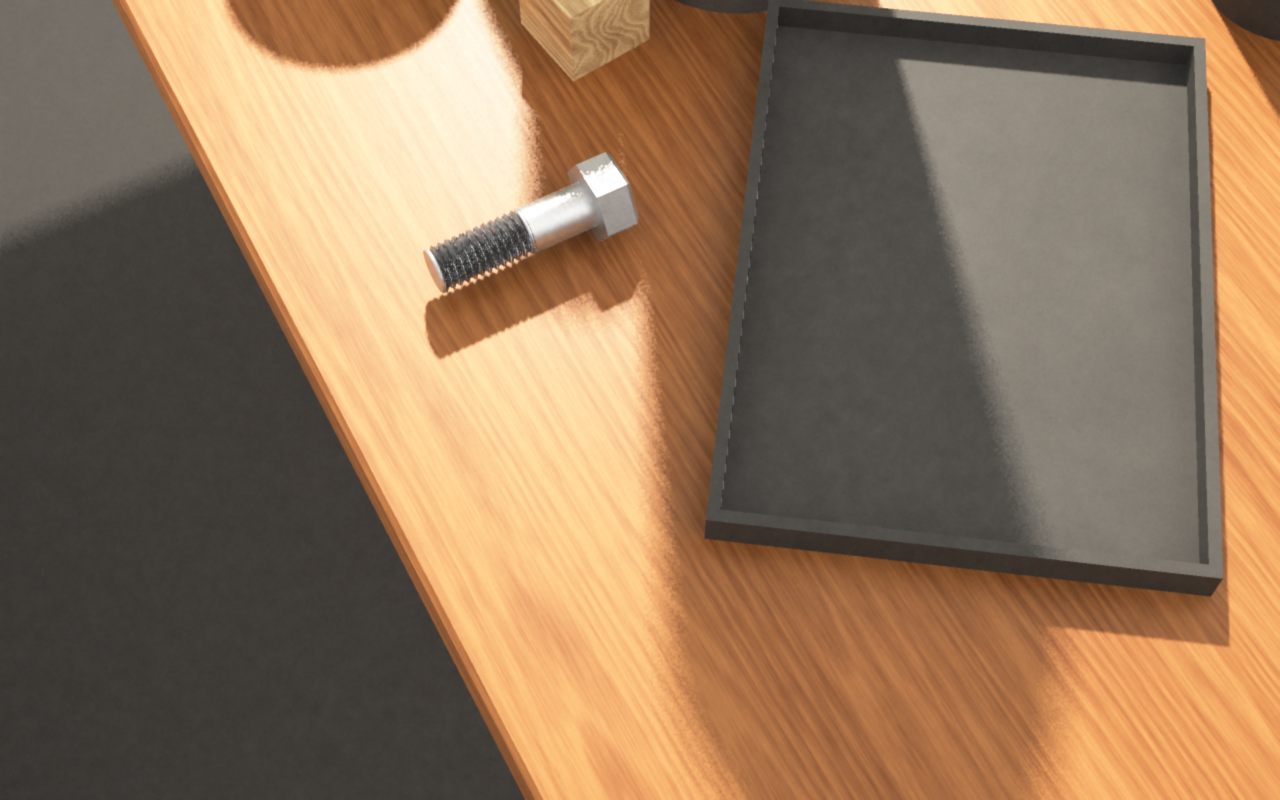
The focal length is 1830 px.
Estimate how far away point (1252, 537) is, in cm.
54.6
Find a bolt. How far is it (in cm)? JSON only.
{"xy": [539, 224], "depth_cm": 57.9}
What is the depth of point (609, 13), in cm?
61.5
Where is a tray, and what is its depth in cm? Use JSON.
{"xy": [975, 301], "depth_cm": 58.4}
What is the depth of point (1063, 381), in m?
0.57
